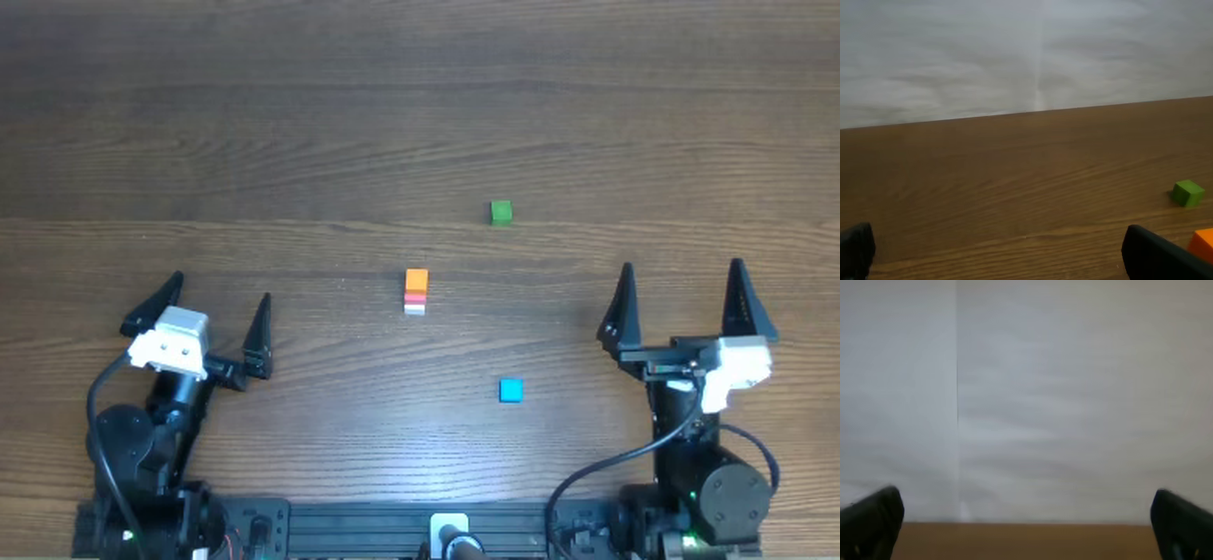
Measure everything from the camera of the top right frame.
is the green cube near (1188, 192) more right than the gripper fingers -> Yes
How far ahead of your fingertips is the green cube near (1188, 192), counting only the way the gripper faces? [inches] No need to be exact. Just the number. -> 9
